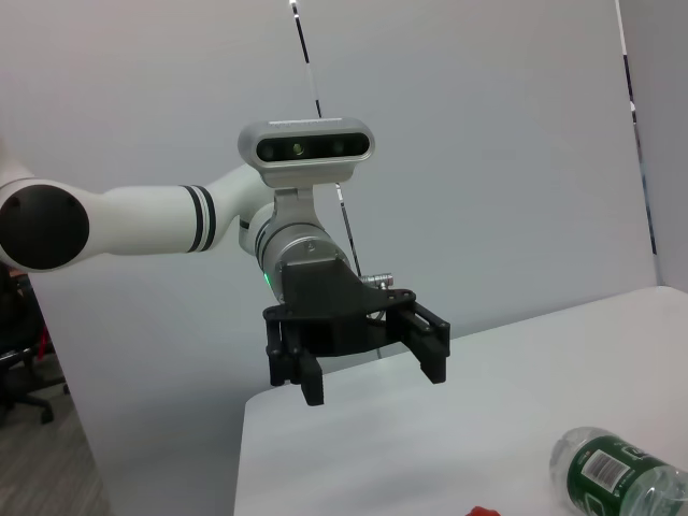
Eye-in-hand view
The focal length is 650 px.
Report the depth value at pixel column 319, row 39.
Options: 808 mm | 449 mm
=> 808 mm
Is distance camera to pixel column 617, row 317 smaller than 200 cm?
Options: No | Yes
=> Yes
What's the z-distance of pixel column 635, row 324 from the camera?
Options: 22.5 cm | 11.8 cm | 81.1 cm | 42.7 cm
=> 81.1 cm
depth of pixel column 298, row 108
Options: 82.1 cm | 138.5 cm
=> 82.1 cm
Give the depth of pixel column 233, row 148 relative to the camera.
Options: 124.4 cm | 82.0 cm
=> 82.0 cm
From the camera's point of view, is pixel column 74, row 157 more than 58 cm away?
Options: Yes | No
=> Yes
